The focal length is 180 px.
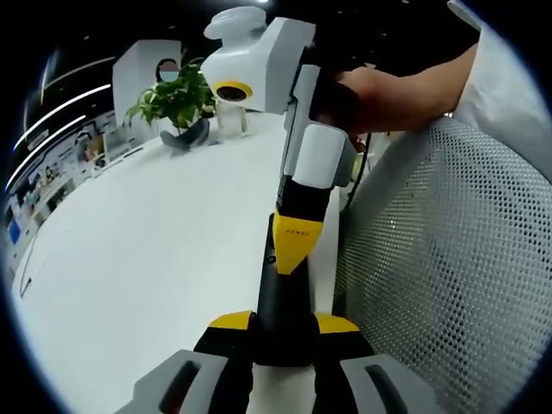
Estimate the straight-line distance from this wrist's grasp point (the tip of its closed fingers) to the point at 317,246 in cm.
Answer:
7.2

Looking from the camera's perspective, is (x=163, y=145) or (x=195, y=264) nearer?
(x=195, y=264)

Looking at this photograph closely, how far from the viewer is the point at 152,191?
11.39 inches

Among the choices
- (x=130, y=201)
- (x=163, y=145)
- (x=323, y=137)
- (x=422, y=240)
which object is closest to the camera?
(x=323, y=137)

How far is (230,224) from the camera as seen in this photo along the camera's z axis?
215mm

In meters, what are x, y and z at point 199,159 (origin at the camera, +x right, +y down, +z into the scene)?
(-0.218, -0.159, 0.408)

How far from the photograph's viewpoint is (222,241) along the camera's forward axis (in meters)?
0.193

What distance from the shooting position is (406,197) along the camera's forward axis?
0.399ft

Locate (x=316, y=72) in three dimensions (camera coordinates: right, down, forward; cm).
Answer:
(1.4, -7.0, 6.4)

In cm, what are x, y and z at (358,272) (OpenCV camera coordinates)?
(6.5, 4.5, 14.9)

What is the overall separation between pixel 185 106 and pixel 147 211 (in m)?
0.431

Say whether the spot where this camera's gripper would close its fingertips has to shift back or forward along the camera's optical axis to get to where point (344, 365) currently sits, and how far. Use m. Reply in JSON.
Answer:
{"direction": "back", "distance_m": 0.072}

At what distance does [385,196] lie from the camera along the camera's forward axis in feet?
0.485

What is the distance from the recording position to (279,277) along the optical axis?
128mm

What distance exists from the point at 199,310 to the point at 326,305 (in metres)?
0.105

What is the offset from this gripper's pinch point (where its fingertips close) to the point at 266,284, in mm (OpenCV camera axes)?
(-12, -5, 4)

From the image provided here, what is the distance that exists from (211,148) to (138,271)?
1.377 feet

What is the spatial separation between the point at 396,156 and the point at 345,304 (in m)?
0.144

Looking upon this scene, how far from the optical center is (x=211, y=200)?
256 mm

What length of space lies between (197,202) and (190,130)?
0.425 meters

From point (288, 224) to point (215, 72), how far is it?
12.0 cm

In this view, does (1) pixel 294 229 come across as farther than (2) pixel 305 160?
Yes

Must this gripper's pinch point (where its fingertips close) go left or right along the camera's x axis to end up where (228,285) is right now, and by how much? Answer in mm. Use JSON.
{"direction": "left", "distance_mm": 49}

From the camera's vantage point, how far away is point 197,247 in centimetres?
18.4

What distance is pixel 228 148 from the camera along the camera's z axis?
0.462 m

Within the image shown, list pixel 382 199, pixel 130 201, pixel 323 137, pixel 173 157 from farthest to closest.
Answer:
pixel 173 157 > pixel 130 201 > pixel 382 199 > pixel 323 137

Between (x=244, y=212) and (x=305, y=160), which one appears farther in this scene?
(x=244, y=212)
